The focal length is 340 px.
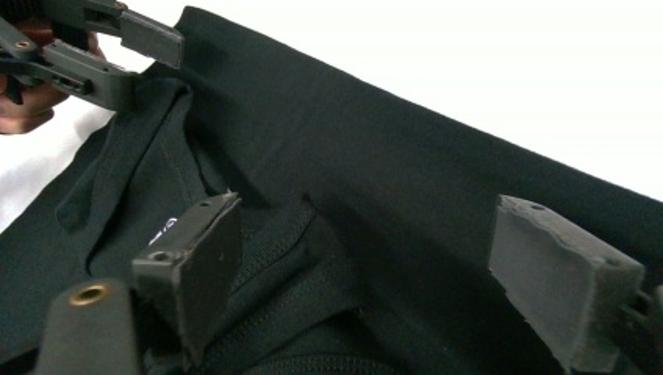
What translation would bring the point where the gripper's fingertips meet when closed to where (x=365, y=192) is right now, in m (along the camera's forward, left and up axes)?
(0.050, -0.007, 0.004)

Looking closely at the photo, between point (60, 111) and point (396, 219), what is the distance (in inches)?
13.84

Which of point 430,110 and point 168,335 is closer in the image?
point 168,335

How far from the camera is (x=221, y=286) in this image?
81 millimetres

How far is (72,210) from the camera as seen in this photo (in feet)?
0.712

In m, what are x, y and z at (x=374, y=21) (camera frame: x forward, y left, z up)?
(0.218, -0.028, 0.107)

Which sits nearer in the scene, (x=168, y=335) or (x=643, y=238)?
(x=168, y=335)

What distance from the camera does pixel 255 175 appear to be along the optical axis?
0.635 feet

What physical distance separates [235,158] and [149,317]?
15.1cm

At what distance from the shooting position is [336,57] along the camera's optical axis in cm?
21.6

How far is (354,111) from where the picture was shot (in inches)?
7.34

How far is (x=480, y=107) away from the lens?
0.537 ft

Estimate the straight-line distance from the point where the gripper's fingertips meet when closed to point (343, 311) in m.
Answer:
0.037

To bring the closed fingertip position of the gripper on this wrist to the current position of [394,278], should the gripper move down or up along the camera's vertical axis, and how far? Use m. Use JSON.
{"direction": "down", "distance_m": 0.031}

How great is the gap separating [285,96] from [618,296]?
0.188m

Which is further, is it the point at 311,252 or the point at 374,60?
the point at 374,60

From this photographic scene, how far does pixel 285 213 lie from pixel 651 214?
136 millimetres

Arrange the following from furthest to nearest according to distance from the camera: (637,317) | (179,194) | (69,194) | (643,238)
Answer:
1. (69,194)
2. (179,194)
3. (643,238)
4. (637,317)

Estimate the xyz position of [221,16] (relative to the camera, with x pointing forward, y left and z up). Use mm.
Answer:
(277, 90, 140)

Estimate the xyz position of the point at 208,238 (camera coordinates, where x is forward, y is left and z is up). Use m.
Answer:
(0.075, 0.027, -0.011)

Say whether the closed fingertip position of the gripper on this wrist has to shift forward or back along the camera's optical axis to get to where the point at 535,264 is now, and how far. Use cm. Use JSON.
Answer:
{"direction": "back", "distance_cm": 3.3}

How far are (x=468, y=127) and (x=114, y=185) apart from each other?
0.205 meters

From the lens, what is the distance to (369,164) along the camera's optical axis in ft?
0.551

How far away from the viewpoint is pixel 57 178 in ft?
0.888

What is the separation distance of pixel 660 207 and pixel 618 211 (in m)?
0.012

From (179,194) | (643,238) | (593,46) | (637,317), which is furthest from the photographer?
(179,194)

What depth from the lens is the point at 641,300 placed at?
0.208 ft
